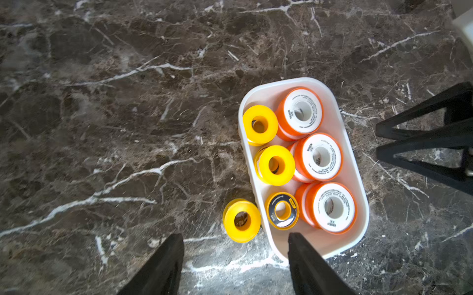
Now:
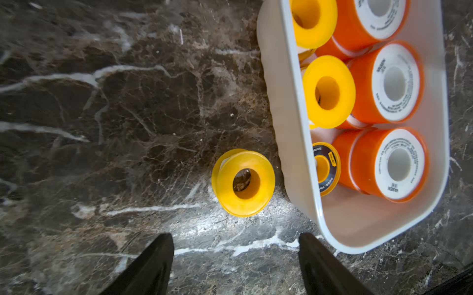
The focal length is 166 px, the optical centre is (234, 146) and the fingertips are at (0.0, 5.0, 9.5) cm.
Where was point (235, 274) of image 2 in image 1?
[243, 286]
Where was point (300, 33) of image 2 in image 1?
[257, 137]
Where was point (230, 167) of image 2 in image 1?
[232, 211]
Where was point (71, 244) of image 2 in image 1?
[147, 262]
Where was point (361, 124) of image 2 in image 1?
[309, 180]
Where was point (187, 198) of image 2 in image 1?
[208, 232]
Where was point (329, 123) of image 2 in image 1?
[278, 182]
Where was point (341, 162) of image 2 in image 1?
[299, 205]
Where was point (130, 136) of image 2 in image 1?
[177, 197]
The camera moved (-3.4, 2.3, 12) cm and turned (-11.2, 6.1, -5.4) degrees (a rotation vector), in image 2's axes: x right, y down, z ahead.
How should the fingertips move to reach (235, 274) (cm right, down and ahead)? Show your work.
Same point in image 1: (243, 286)
Lens distortion: small, but non-square pixels can throw off triangulation
Depth by eye ≈ 18.1 cm
Right of the camera ≈ 0.1 cm
Down from the camera ≈ 13.1 cm
Offset = (right, down, depth) - fingertips = (0.1, 13.1, 18.1) - (0.0, 5.0, 9.5) = (0.1, 8.1, 8.6) cm
Would the fingertips close on that exact spot? no
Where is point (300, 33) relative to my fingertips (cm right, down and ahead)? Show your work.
Same point in image 1: (257, 137)
Lens distortion: small, but non-square pixels can throw off triangulation
Depth by eye ≈ 13.4 cm
Right of the camera ≈ 5.3 cm
Down from the camera ≈ -8.6 cm
Offset = (right, down, depth) - fingertips = (5.3, -8.6, 13.4) - (0.0, 5.0, 9.5) = (5.3, -13.6, 3.9) cm
Would the fingertips close on that exact spot? no
